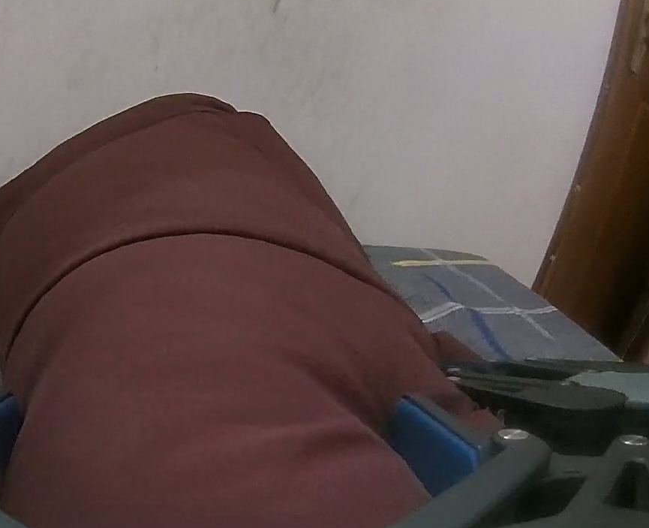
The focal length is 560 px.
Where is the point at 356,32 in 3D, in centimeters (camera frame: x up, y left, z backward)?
(22.3, -3.8, -51.3)

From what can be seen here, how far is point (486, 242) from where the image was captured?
0.77m

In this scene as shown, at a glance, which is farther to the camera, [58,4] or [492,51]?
[492,51]

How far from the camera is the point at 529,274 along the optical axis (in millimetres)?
878

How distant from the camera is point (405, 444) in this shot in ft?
0.43

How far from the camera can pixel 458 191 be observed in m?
0.69

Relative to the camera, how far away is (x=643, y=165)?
96.4 centimetres

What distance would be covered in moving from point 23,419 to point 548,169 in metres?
0.81

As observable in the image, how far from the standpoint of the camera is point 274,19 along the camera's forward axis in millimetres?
460

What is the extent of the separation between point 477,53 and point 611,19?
35.1cm

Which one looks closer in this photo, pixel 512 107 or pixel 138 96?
pixel 138 96

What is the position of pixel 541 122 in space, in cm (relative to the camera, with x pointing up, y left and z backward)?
(19.7, -31.2, -73.4)

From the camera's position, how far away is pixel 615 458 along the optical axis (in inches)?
3.47

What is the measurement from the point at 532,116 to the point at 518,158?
0.06 meters

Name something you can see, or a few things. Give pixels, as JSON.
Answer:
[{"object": "dark red cloth", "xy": [186, 308]}]

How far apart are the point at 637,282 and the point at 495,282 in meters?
0.78

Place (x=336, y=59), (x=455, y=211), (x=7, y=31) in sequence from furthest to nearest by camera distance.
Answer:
(x=455, y=211) > (x=336, y=59) > (x=7, y=31)

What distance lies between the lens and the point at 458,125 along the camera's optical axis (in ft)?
2.11
